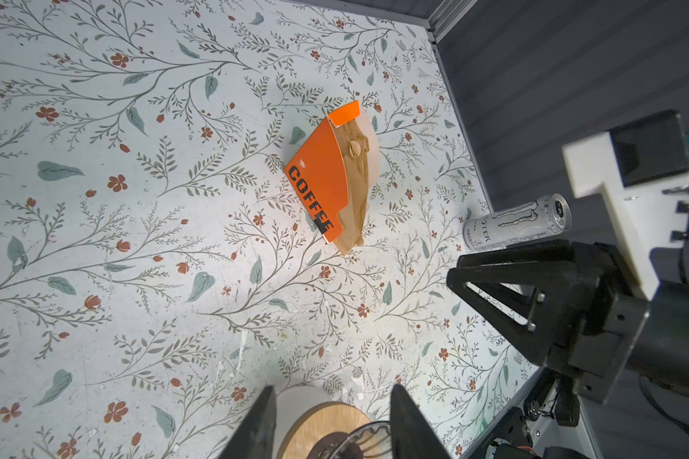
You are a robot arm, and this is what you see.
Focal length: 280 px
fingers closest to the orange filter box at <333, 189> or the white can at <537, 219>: the orange filter box
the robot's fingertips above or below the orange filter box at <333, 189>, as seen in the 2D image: below
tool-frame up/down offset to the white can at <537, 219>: 0.064 m down
